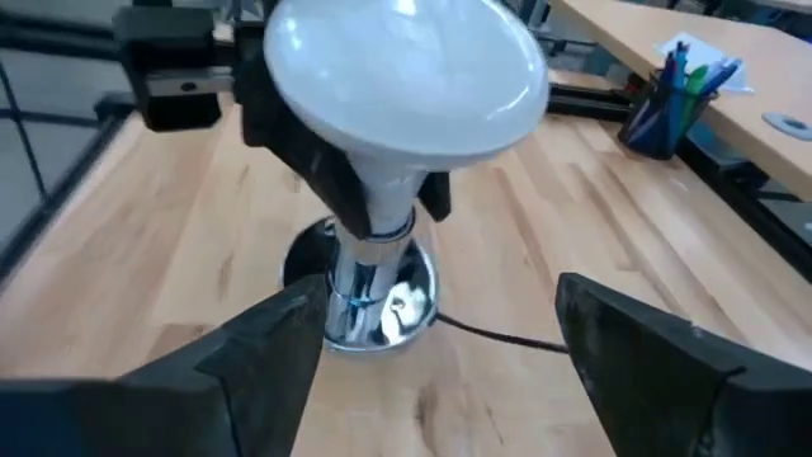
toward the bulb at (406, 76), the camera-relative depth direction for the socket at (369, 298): closer
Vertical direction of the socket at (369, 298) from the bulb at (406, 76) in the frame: down
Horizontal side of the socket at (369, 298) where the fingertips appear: right
